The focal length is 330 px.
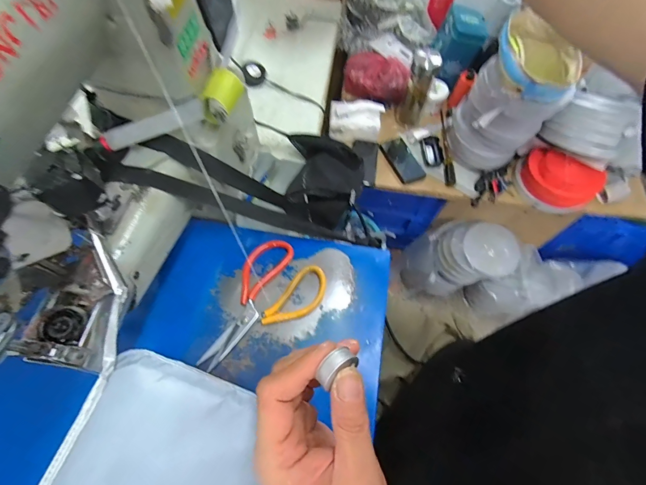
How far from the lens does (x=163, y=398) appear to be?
33.9 cm

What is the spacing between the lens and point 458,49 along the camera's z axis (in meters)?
0.926

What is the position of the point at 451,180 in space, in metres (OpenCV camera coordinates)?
(0.358, -0.174, 0.913)

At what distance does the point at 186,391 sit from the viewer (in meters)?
0.341

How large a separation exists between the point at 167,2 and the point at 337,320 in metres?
0.390

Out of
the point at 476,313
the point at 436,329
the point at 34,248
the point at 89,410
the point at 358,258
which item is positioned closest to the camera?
the point at 34,248

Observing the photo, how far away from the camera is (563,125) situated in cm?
82.3

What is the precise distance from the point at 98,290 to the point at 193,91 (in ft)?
0.761

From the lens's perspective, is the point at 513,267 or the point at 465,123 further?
the point at 513,267

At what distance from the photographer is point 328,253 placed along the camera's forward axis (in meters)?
0.490

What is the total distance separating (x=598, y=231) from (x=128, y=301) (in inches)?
53.45

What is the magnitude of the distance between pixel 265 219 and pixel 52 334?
0.833ft

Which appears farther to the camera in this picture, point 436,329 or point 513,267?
point 513,267

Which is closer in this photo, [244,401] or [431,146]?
[244,401]

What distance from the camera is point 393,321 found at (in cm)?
60.4

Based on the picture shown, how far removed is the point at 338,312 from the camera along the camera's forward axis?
0.453 metres

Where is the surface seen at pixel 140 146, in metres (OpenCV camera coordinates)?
(-0.219, -0.116, 0.392)

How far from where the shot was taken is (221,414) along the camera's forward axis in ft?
1.128

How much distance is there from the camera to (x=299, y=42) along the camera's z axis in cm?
80.2

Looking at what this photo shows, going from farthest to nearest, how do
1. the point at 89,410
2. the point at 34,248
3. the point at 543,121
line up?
the point at 543,121 > the point at 89,410 > the point at 34,248

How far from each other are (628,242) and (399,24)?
103.1cm

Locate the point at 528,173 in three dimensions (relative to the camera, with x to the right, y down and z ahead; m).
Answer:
(0.554, -0.187, 0.883)

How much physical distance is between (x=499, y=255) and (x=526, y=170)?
29.3cm
